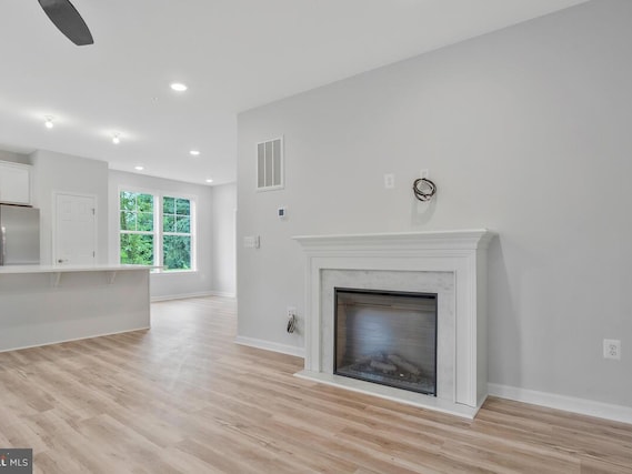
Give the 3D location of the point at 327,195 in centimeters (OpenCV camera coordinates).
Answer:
(11, -40, 369)

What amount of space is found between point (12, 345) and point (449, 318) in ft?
15.1

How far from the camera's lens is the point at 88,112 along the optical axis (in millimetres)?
4444

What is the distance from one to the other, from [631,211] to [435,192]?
4.02 feet

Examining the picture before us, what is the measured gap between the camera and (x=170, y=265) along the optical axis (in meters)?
8.58

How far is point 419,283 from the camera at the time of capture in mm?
2849

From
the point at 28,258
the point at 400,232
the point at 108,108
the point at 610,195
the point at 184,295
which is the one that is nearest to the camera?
the point at 610,195

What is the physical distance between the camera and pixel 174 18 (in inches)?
104

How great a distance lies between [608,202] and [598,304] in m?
0.66

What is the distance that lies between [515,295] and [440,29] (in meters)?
2.04

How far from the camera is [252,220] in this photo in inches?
168

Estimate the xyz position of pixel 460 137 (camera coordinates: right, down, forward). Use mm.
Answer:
(1127, -781, 2959)

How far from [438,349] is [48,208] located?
6.18 meters

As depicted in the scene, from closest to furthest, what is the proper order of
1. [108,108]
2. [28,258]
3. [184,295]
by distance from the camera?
[108,108] < [28,258] < [184,295]

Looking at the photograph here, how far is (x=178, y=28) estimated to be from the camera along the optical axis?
2769mm

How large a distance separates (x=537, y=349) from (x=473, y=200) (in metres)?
1.14

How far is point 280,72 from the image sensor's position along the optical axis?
347 cm

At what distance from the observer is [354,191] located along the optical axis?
350 cm

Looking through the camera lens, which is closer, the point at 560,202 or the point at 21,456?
the point at 21,456

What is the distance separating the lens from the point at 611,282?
2.44 metres

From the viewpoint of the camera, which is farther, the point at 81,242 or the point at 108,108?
the point at 81,242

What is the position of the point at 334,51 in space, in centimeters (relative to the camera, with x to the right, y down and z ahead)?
(15, -153, 312)

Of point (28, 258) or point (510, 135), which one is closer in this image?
point (510, 135)
